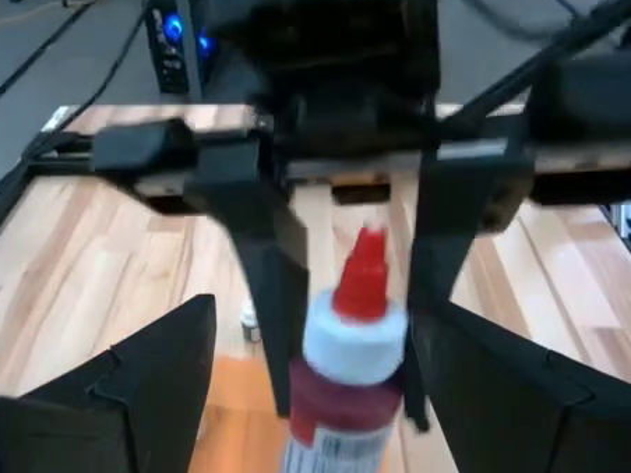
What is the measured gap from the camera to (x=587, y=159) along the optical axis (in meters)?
0.140

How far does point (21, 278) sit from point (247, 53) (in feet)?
1.508

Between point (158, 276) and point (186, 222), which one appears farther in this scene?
point (186, 222)

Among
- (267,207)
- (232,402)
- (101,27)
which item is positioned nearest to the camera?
(267,207)

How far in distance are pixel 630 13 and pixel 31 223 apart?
69.5cm

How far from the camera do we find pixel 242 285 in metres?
0.465

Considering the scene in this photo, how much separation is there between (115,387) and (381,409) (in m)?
0.077

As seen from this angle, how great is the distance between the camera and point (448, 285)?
0.132 m

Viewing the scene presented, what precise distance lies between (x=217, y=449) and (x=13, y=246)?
13.66 inches

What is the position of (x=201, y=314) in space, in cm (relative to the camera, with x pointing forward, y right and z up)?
(9.1, -2.3, -1.6)

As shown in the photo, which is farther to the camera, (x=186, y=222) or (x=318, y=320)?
(x=186, y=222)

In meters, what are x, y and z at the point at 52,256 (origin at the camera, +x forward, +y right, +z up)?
(0.485, -0.297, -0.022)

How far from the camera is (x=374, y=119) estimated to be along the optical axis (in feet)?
0.449

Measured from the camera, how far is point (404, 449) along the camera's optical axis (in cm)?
35.6

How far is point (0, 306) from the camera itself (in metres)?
0.434

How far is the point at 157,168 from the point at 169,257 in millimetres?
359

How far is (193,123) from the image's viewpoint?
0.671 metres

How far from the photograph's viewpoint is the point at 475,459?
81 millimetres

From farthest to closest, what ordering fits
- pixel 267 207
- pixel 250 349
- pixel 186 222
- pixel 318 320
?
pixel 186 222 → pixel 250 349 → pixel 267 207 → pixel 318 320

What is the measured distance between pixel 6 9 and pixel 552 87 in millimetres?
4518

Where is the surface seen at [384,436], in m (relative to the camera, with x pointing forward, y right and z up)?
(0.124, 0.019, -0.054)

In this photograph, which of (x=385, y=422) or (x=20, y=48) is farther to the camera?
(x=20, y=48)

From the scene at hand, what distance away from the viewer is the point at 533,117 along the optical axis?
0.138 m
